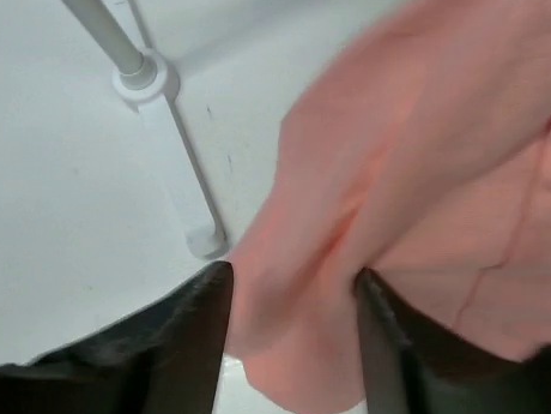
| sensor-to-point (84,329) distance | 43.0 centimetres |
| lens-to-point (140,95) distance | 45.1 centimetres |
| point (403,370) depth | 7.1 centimetres |
